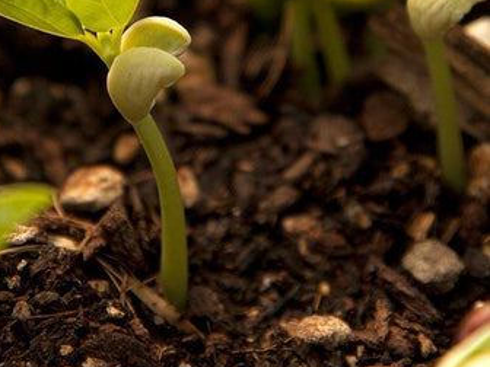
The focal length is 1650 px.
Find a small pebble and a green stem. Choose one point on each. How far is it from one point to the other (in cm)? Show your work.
Small pebble: pixel (320, 331), depth: about 24.6 cm
Green stem: pixel (168, 213), depth: about 24.1 cm
Gap in the image plane: about 2.9 cm
Depth gap = 24.6 - 24.1 = 0.5 cm
Straight-line distance = sqrt(gap in the image plane^2 + depth gap^2) = sqrt(2.9^2 + 0.5^2) = 2.9 cm
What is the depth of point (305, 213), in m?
0.273
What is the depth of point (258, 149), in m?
0.286
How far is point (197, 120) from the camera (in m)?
0.293
